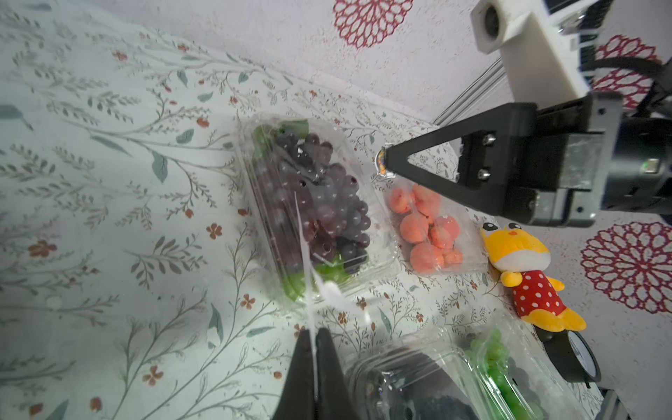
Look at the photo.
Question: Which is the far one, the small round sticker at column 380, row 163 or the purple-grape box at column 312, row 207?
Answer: the purple-grape box

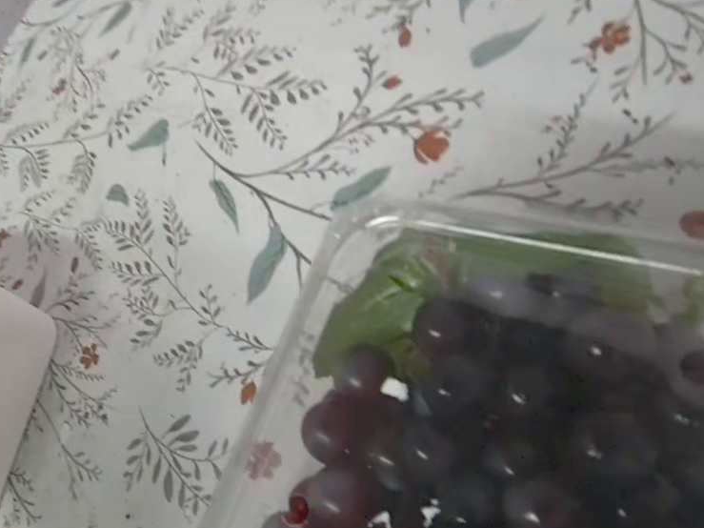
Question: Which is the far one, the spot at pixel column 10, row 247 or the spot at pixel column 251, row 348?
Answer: the spot at pixel column 10, row 247

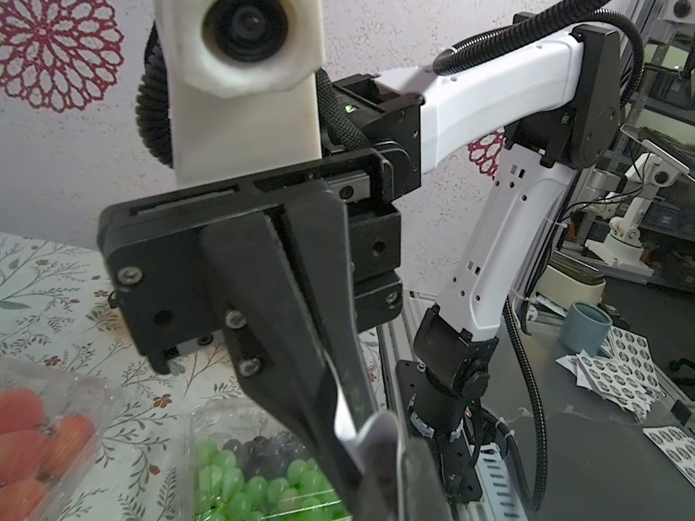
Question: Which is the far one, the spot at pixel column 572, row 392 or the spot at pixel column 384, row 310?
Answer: the spot at pixel column 572, row 392

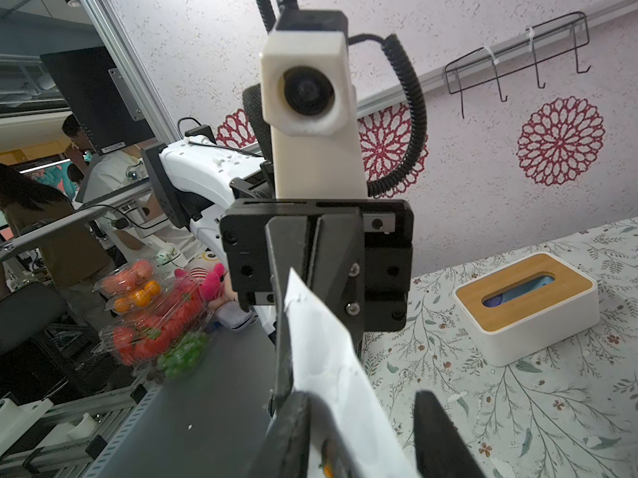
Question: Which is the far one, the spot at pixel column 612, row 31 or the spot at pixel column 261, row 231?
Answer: the spot at pixel column 612, row 31

